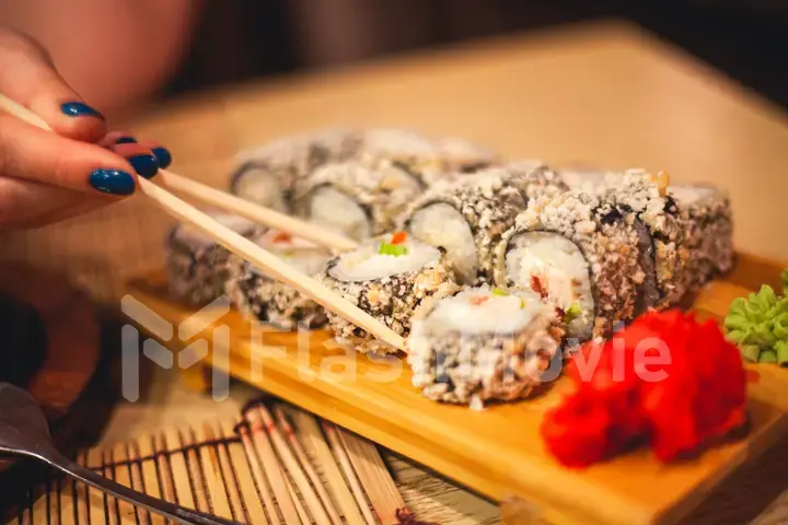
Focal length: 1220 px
Of pixel x=639, y=356 and the sushi roll @ x=473, y=217, which has the smaller depth?
Answer: pixel x=639, y=356
So how far away from us is the wooden chopstick @ x=257, y=213 in this picture?
Answer: roughly 404 mm
Tell me how far into the scene pixel x=354, y=317 sits, measured from the camera.
Answer: roughly 365 mm
Depth to pixel x=440, y=341, please.
Answer: roughly 343 mm
Tell me how far into the scene pixel x=79, y=358 sits, measured from the camera.
Answer: roughly 405 mm
